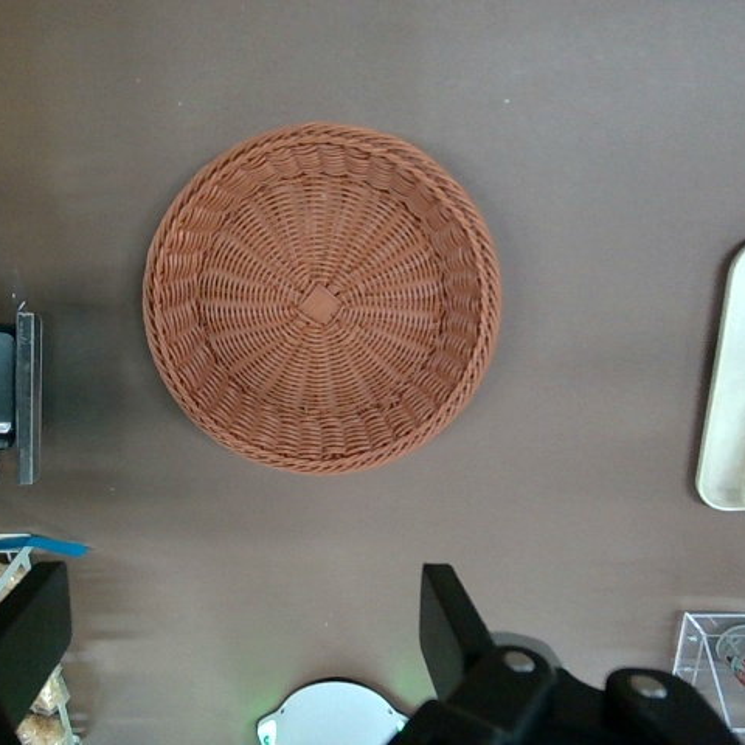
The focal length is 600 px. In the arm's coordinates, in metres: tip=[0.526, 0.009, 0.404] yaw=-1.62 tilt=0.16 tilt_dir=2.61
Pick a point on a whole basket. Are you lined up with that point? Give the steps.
Whole basket: at (322, 297)
Going straight down, the gripper lands at: (311, 304)
Gap right in the image ≈ 0.009 m
Gap up in the image ≈ 0.007 m
Image right, in the arm's axes = (cos(yaw), sin(yaw)) = (cos(-1.62), sin(-1.62)) = (-0.049, -0.999)
Image up, in the arm's axes = (-sin(yaw), cos(yaw)) = (0.999, -0.049)
Move = gap right × image right + gap up × image up = 0.009 × (-0.049, -0.999) + 0.007 × (0.999, -0.049) = (0.007, -0.009) m
Goal = tip + move = (0.526, 0.009) + (0.007, -0.009) = (0.533, 0.000) m
Distance to move = √(0.007² + (-0.009)²) = 0.011 m
Lined up (within 0.02 m)? 0.011 < 0.02, so yes
